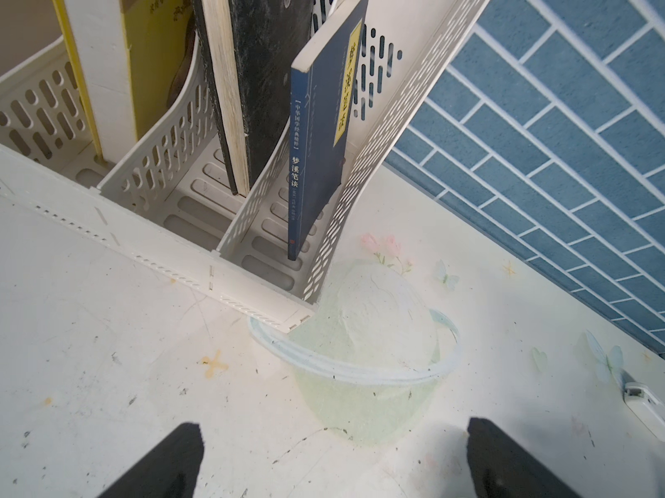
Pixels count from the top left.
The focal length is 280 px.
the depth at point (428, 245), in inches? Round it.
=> 16 in
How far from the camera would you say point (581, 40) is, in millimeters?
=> 287 mm
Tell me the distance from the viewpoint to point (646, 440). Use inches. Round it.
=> 18 in
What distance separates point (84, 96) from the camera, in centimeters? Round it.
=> 20 cm
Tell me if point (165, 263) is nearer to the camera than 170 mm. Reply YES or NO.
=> NO
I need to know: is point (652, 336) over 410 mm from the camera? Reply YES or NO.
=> YES
